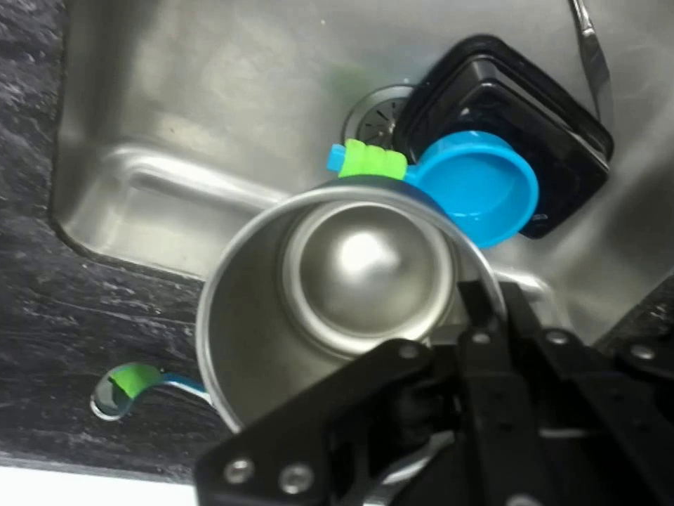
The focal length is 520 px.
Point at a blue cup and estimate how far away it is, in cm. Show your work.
Location: (477, 190)
Endpoints: (434, 142), (525, 224)
Span in pixels = sqrt((525 - 434)^2 + (224 - 142)^2) = 122 px
Real span ≈ 11.6 cm
Depth = focal length * real span / span in pixels = 520 * 11.6 / 122 = 49.4 cm
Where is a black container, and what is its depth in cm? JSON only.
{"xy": [547, 133], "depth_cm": 48.1}
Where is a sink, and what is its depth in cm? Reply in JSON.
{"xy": [217, 99], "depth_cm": 46.7}
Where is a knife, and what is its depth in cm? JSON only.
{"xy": [592, 67], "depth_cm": 47.8}
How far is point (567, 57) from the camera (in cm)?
47.1
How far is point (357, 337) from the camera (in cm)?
22.4
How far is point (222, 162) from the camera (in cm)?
50.6
